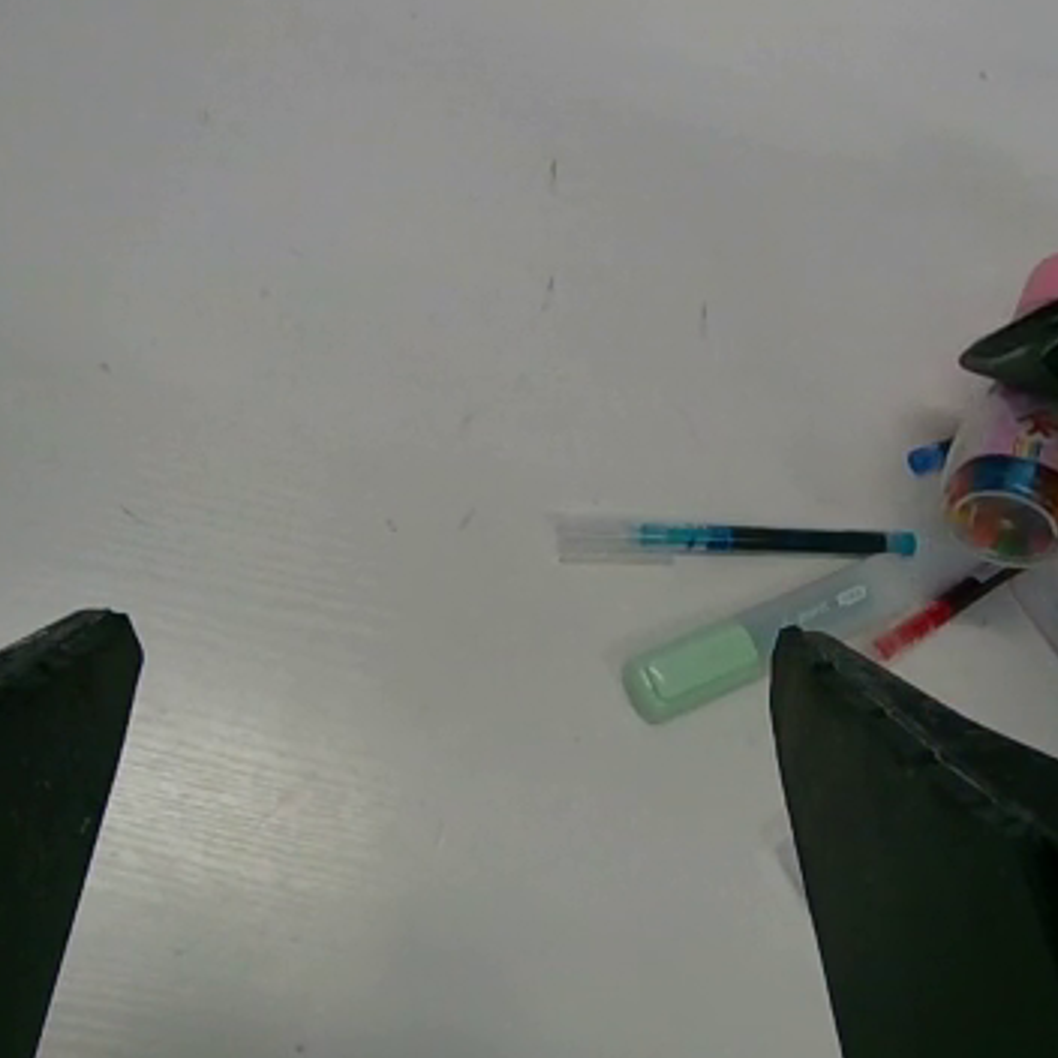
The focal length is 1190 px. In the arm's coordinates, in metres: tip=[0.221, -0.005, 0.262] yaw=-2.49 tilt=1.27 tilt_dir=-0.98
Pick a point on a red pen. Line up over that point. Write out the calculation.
Red pen: pixel (978, 587)
Where the gripper would land: (318, 848)
Offset right in the picture ≈ 0.244 m
Offset up in the picture ≈ 0.104 m
Picture right, in the arm's axes = (cos(yaw), sin(yaw)) = (cos(-2.49), sin(-2.49)) = (-0.795, -0.606)
Picture up, in the arm's axes = (-sin(yaw), cos(yaw)) = (0.606, -0.795)
Move = offset right * picture right + offset up * picture up = 0.244 * (-0.795, -0.606) + 0.104 * (0.606, -0.795) = (-0.131, -0.231) m
Target = tip + move = (0.221, -0.005) + (-0.131, -0.231) = (0.090, -0.236) m
Length of the move = sqrt((-0.131)^2 + (-0.231)^2) = 0.266 m
Already lined up (within 0.02 m)? 0.266 >= 0.02, so no
